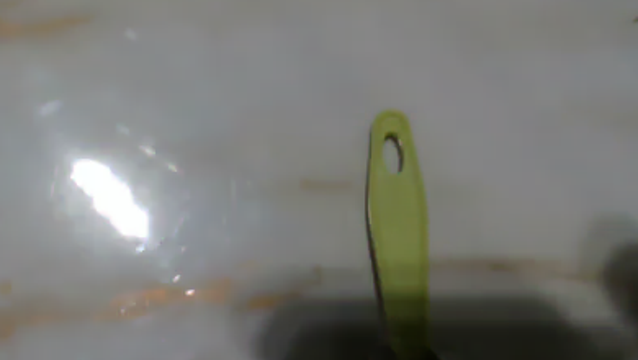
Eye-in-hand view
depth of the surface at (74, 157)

22.1 centimeters.

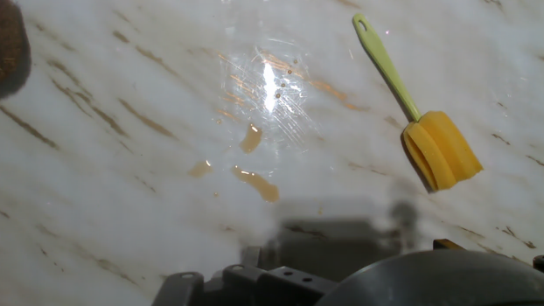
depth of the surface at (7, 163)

43.1 centimeters.

